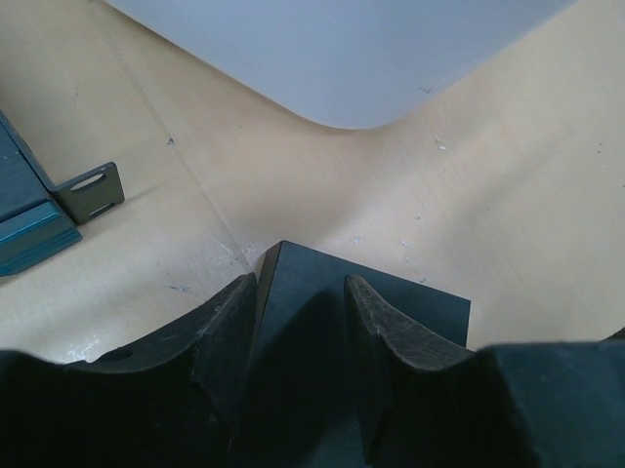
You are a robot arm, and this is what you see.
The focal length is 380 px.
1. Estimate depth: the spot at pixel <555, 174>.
The depth is 26.1 cm.
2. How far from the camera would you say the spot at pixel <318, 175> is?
Looks like 19.3 cm.
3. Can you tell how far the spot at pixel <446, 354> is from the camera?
Depth: 7.2 cm.
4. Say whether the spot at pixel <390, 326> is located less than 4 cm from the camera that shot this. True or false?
false
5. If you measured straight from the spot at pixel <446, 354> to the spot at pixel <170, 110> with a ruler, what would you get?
I'd say 15.6 cm.
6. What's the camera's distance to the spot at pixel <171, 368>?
About 6.4 cm.
